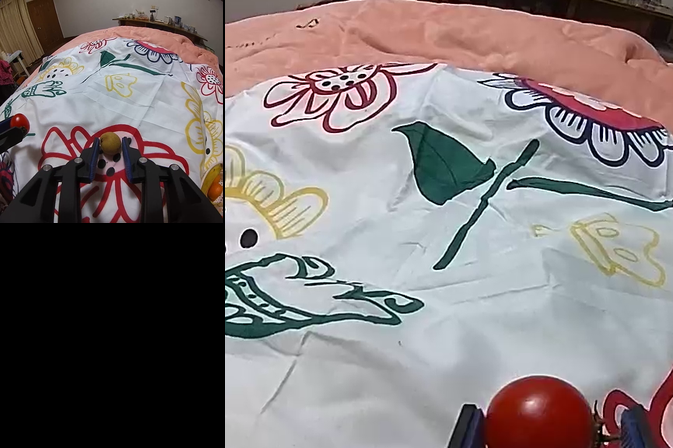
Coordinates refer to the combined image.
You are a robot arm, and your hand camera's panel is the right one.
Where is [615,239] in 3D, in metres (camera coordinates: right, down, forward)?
(0.099, 0.008, 0.274)

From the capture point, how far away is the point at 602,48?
1029mm

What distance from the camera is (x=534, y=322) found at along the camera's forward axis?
0.712 ft

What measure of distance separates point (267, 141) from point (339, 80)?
11.7cm

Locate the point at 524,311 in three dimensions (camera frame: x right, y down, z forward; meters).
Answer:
(0.035, 0.041, 0.222)

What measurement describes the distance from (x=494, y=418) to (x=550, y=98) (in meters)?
0.40

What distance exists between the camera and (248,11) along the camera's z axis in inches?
104.05

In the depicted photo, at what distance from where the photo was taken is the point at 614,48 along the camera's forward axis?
3.381 ft

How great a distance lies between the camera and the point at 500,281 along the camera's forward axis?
0.25 metres

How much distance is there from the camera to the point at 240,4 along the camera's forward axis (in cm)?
261.1

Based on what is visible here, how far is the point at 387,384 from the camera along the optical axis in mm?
168

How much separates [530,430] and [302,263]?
7.60 inches

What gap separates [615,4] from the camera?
209.4cm

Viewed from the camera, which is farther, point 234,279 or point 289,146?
point 289,146

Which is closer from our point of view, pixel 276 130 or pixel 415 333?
pixel 415 333

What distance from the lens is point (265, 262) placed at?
245 mm

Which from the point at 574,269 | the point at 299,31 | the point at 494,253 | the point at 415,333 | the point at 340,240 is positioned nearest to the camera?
the point at 415,333

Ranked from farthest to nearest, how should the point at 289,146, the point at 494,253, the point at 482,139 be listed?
the point at 289,146, the point at 482,139, the point at 494,253

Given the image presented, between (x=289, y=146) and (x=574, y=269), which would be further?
(x=289, y=146)

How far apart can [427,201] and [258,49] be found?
771mm

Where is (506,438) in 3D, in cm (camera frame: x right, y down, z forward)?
(1.3, 5.3, 11.0)

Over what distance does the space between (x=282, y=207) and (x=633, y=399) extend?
13.94 inches

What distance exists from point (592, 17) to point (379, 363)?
238.8 centimetres
